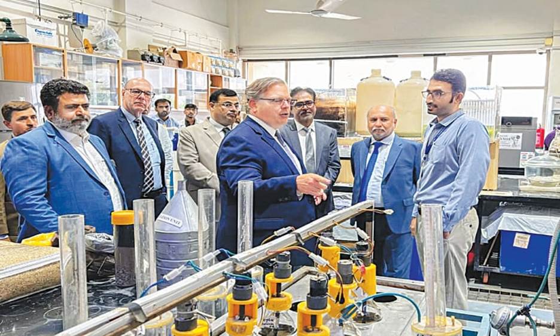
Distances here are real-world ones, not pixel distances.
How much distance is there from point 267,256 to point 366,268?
29cm

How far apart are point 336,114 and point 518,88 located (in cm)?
524

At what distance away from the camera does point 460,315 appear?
127cm

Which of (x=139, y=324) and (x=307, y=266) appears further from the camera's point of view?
(x=307, y=266)

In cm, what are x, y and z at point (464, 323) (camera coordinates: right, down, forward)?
(48, 40, 123)

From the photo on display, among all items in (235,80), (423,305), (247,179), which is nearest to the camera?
(423,305)

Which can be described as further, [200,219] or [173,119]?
[173,119]

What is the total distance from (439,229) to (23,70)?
499cm

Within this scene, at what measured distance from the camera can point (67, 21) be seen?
590 centimetres

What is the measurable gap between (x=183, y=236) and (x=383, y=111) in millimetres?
1997

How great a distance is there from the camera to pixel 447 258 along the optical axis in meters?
2.59

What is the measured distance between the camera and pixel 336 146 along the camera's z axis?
3148 millimetres

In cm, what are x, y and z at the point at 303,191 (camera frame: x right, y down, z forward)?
(9, 9, 178)

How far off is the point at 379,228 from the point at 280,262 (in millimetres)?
1956

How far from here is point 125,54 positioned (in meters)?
6.57

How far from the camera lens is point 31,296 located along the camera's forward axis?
1.19 metres

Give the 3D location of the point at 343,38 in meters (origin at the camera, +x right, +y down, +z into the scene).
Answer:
(1.11, -2.27, 8.27)

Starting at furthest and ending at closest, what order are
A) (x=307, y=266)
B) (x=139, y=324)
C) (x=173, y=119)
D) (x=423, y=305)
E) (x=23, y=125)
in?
(x=173, y=119) → (x=23, y=125) → (x=307, y=266) → (x=423, y=305) → (x=139, y=324)

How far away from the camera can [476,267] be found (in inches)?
140

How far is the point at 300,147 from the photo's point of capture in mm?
3068

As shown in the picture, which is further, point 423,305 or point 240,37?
point 240,37

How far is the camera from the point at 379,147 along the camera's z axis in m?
2.91

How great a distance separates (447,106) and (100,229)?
6.01ft
